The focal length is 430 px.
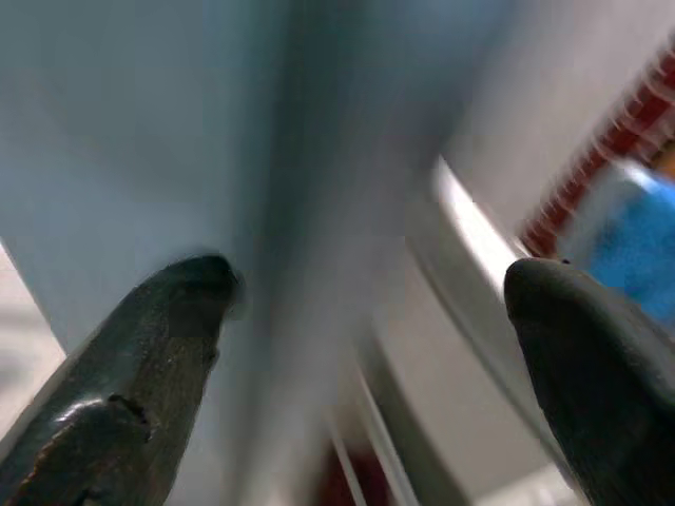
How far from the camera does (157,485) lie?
70 mm

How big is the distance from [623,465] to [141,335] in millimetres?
74

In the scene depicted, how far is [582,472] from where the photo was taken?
0.232ft

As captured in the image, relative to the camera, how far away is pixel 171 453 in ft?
0.241

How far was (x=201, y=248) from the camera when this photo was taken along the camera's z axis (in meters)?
0.094

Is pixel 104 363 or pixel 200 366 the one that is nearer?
pixel 104 363

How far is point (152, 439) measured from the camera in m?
0.066

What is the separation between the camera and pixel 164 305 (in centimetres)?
6.8

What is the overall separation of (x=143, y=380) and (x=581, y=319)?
0.072 meters

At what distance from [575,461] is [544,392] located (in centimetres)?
1.3

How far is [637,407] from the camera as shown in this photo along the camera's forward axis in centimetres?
6.0

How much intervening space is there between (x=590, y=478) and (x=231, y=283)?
0.069m

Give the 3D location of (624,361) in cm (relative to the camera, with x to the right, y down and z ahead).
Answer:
(4.3, 1.7, 6.2)

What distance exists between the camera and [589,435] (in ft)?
0.229

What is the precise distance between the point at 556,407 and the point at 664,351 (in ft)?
0.082

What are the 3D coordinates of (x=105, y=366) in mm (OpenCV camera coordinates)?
(-32, 16, 59)

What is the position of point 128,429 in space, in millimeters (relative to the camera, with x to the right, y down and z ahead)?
(-30, 26, 61)

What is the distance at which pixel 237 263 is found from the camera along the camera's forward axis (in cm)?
9.6

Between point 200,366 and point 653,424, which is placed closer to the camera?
point 653,424
